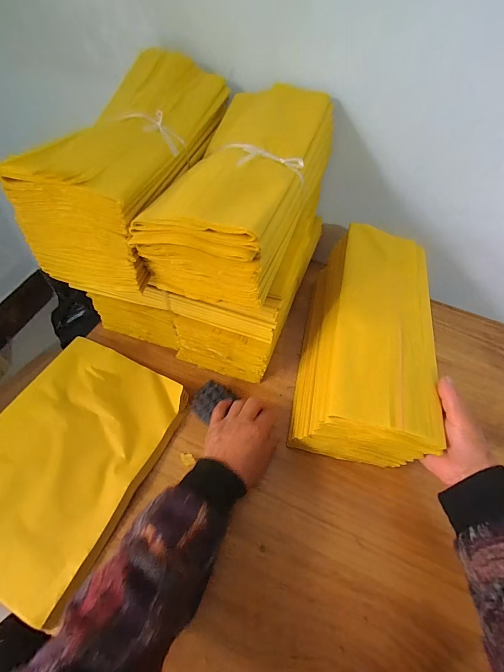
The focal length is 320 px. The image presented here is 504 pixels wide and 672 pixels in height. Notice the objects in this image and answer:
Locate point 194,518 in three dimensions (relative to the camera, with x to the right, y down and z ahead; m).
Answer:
(-0.055, 0.174, 0.302)

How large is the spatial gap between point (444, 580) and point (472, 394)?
26.7 centimetres

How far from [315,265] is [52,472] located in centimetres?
54.4

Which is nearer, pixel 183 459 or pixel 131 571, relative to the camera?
pixel 131 571

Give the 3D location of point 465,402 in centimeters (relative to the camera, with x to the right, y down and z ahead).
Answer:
(32.9, 10.3, 49.8)

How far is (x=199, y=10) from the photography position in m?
0.48

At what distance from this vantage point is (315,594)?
0.35 m

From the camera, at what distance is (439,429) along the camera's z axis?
0.35m

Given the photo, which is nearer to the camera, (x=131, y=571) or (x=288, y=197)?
(x=131, y=571)

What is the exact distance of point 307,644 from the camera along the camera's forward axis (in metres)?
0.32

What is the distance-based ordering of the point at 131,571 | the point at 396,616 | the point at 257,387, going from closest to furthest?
the point at 131,571 < the point at 396,616 < the point at 257,387

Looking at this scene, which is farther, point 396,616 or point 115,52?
point 115,52

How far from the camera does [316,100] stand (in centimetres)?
42.9

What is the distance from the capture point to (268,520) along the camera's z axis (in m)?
0.39

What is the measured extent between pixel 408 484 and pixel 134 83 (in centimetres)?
63.9

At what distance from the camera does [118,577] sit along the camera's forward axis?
26.5 centimetres

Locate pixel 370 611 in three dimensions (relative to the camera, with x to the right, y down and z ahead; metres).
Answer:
(0.128, 0.296, 0.340)

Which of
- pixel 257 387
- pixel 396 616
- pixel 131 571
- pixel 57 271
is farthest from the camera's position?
pixel 257 387

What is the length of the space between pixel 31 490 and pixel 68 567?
10.0cm

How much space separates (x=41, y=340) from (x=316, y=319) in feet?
3.19

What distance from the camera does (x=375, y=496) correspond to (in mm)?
410

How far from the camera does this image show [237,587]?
1.132 feet

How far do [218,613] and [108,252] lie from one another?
40.4 cm
